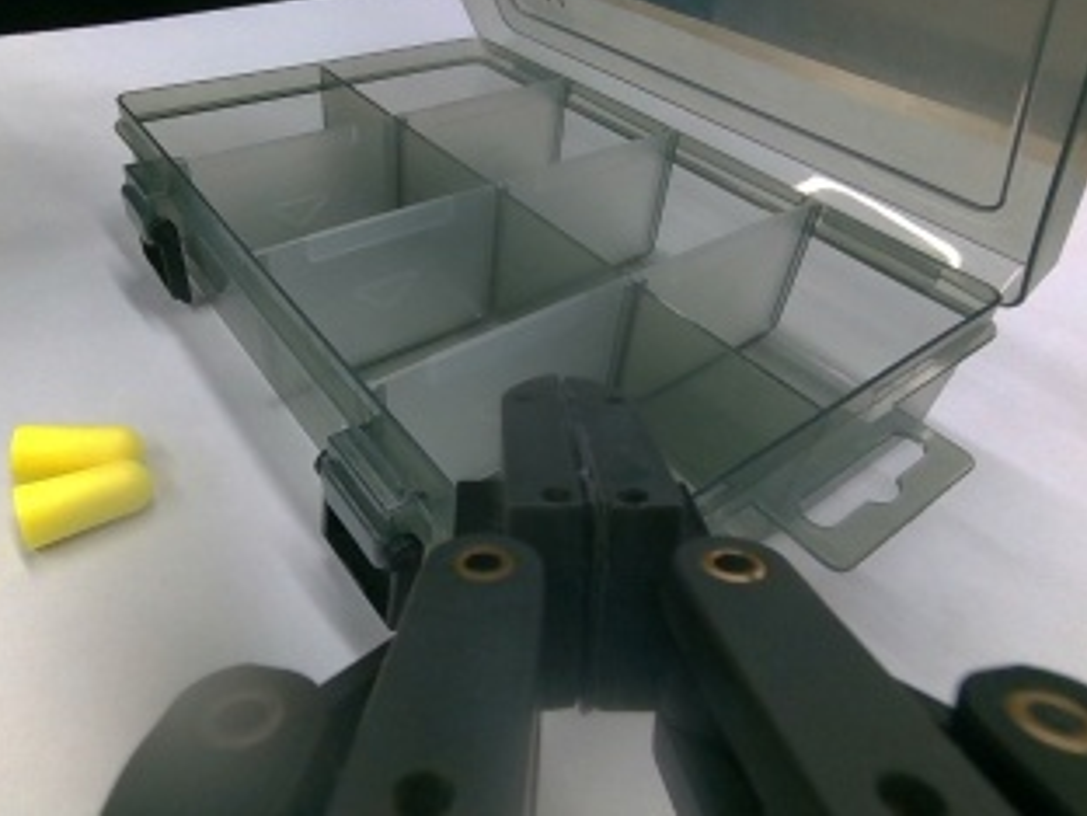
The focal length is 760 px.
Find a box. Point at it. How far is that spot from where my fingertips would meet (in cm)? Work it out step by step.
Where the fingertips would meet: at (553, 440), depth ≈ 11.2 cm
Box: at (708, 197), depth ≈ 21.2 cm
Ahead = object depth − fingertip depth = 21.2 − 11.2 = 10.0 cm
Right of the fingertips ≈ 5.1 cm
Down from the fingertips ≈ -6.2 cm
Total distance = √(ahead² + right² + down²) = √(10.0² + 5.1² + (-6.2)²) = 12.8 cm
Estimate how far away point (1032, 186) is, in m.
0.141
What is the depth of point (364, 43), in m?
0.389
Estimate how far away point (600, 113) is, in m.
0.233
